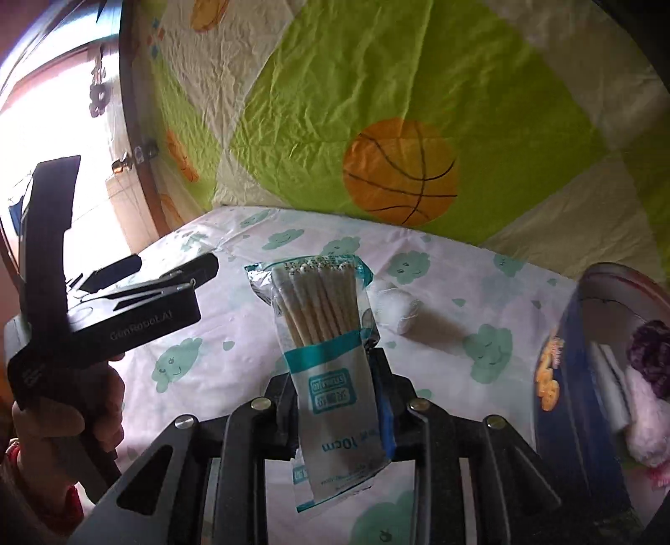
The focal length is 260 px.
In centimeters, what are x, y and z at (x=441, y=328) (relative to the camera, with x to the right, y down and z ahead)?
(8.8, 3.4, 20.6)

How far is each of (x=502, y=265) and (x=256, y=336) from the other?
28.5 centimetres

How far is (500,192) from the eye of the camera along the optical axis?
0.23 meters

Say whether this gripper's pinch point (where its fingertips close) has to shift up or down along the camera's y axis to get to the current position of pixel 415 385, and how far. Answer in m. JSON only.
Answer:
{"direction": "down", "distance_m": 0.032}

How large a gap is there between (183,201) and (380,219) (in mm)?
661

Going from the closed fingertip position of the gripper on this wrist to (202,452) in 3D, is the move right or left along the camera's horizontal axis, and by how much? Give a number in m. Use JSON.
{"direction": "left", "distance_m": 0.043}

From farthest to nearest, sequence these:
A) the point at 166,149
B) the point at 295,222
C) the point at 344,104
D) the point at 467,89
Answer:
1. the point at 166,149
2. the point at 295,222
3. the point at 344,104
4. the point at 467,89

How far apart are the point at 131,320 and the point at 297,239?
29.0 cm

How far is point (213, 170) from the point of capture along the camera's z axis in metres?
0.47

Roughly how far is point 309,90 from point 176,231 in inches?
15.84

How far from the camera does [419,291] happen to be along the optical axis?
0.815 ft

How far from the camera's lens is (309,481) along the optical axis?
0.241 feet

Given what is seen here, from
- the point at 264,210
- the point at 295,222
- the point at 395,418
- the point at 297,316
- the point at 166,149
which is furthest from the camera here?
the point at 166,149

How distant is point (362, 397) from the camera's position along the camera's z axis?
0.282 ft

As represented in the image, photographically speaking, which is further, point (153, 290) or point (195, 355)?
point (195, 355)

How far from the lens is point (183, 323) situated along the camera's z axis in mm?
109

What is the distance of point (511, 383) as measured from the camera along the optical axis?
5.97 inches

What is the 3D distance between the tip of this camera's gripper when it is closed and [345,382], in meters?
0.04

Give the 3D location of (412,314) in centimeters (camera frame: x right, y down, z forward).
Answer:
(5.7, 2.0, 19.0)

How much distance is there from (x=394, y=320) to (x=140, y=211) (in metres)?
0.92

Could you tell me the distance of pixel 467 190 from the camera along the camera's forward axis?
25.3 cm

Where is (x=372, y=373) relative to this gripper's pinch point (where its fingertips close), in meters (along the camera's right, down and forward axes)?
(0.012, -0.004, -0.034)

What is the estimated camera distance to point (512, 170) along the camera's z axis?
0.20 metres

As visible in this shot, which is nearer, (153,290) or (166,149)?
(153,290)

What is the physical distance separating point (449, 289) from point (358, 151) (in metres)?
0.19

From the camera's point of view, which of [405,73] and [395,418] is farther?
[405,73]

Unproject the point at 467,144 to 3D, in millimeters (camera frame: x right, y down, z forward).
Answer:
(134, -149, 210)
